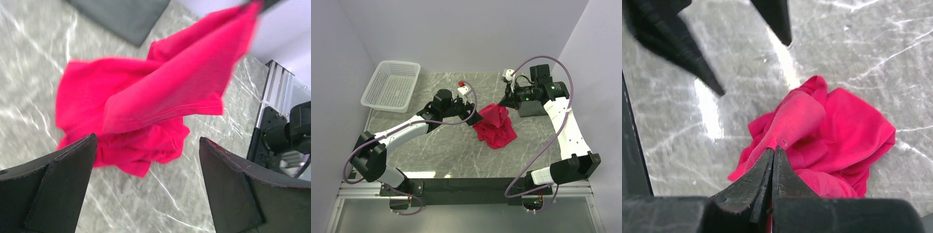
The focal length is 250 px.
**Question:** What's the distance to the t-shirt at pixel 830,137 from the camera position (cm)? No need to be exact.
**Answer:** I'd estimate 37 centimeters.

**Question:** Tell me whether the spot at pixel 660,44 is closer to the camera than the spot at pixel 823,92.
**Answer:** yep

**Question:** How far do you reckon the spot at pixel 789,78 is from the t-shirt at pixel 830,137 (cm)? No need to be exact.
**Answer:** 14 centimeters

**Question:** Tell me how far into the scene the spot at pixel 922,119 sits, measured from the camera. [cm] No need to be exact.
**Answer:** 42 centimeters from the camera.

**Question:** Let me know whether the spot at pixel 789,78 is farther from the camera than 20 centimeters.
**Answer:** yep

